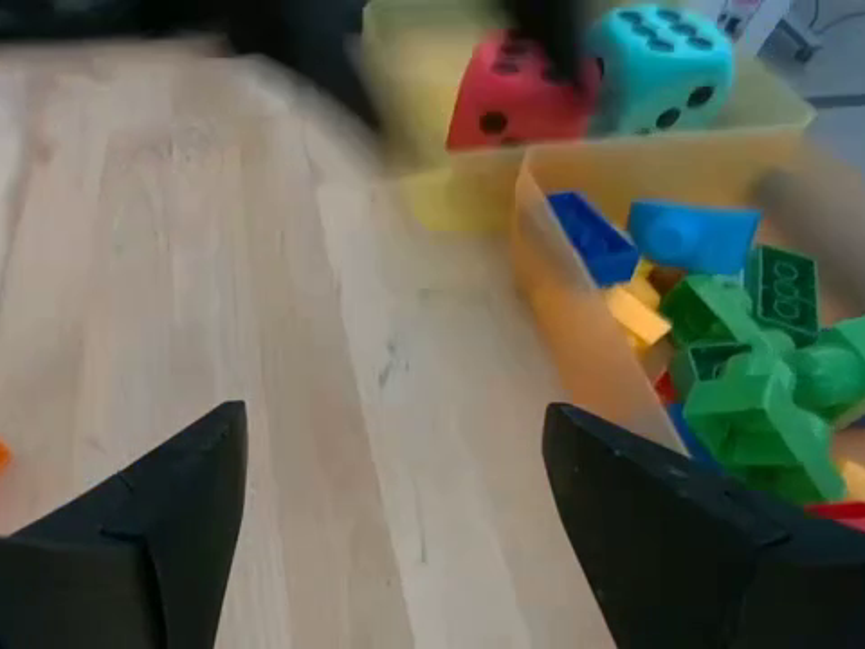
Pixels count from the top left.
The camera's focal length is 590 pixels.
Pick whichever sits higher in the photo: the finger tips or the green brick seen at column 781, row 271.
In the photo, the green brick seen at column 781, row 271 appears higher than the finger tips.
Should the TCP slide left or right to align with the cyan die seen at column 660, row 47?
Hmm, right.
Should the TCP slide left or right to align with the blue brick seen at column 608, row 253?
Hmm, right.
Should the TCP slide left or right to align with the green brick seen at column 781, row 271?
Hmm, right.
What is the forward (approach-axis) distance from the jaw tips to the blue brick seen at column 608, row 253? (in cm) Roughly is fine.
Still 19 centimetres.
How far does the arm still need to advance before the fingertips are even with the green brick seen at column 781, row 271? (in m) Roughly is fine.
About 0.23 metres along the axis.
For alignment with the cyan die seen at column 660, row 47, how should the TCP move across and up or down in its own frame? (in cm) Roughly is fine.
You'd move 18 centimetres right and 9 centimetres up.
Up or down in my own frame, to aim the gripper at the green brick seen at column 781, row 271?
Move down.
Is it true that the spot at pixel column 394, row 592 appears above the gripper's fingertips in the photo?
No.
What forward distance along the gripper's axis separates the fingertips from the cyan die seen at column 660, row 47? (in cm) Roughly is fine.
30 centimetres from the fingertips.
